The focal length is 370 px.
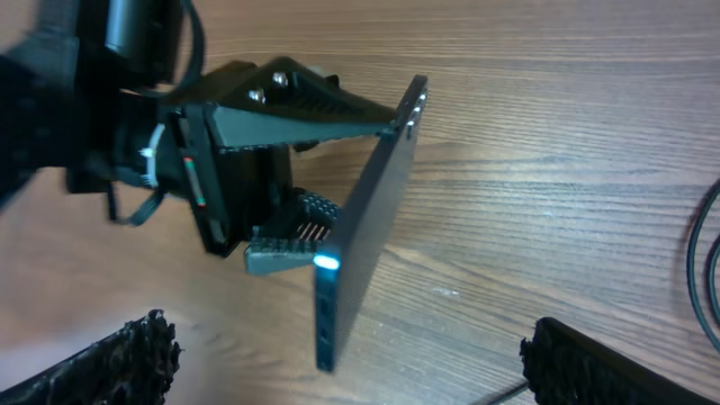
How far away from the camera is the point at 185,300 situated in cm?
48.8

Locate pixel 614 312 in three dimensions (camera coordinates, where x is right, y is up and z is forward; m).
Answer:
(0.221, -0.096, 0.310)

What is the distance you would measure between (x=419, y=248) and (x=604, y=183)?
0.179m

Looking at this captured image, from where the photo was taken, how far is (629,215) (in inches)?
12.39

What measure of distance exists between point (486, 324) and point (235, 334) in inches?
11.70

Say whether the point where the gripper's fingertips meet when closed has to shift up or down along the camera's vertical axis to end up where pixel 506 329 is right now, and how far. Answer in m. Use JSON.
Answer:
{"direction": "down", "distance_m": 0.085}

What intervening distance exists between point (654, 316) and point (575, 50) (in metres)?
0.248

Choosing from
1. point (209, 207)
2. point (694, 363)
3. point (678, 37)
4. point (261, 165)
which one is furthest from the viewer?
point (678, 37)

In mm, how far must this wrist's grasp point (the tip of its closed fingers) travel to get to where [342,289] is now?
23

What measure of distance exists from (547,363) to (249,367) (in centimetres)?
42.4

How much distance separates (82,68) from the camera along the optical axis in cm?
18.6

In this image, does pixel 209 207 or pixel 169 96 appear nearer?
pixel 169 96

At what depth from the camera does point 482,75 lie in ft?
1.238

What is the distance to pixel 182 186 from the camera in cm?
19.0

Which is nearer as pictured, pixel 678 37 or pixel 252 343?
pixel 678 37

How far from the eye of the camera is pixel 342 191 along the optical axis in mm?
420

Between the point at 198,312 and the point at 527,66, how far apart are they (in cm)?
48.3

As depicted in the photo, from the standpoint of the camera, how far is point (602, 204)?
323 millimetres

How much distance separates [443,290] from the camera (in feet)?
1.198

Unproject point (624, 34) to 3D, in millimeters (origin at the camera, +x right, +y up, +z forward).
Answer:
(247, 153, 333)

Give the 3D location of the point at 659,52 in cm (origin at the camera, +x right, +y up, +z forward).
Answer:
(26.9, 13.2, 32.1)

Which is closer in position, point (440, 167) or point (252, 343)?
point (440, 167)

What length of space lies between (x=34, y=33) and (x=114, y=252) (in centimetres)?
45.2

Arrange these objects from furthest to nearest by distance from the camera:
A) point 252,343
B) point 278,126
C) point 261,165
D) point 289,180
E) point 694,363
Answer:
point 252,343 > point 694,363 > point 289,180 > point 261,165 > point 278,126

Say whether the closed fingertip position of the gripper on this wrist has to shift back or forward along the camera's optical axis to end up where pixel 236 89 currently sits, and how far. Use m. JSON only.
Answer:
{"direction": "forward", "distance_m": 0.062}

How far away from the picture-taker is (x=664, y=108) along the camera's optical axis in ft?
1.033

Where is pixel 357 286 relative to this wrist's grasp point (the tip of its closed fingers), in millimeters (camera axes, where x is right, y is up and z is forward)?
(0, 1, 50)
